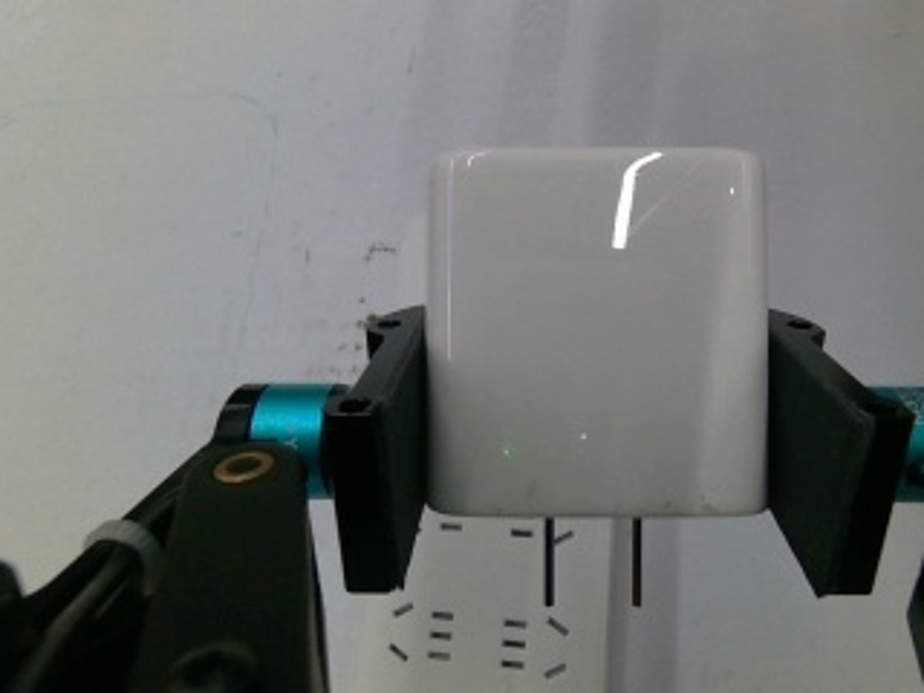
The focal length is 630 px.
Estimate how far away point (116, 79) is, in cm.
32.5
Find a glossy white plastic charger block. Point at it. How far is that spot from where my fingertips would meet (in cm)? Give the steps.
Where the fingertips would meet: at (584, 388), depth: about 11.4 cm
Glossy white plastic charger block: at (596, 324), depth: about 7.7 cm
Ahead = object depth - fingertip depth = 7.7 - 11.4 = -3.7 cm
Right of the fingertips: about -0.2 cm
Down from the fingertips: about -1.0 cm
Total distance = sqrt(ahead^2 + right^2 + down^2) = sqrt((-3.7)^2 + (-0.2)^2 + (-1.0)^2) = 3.8 cm
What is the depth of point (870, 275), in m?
0.246
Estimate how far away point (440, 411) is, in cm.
8.0
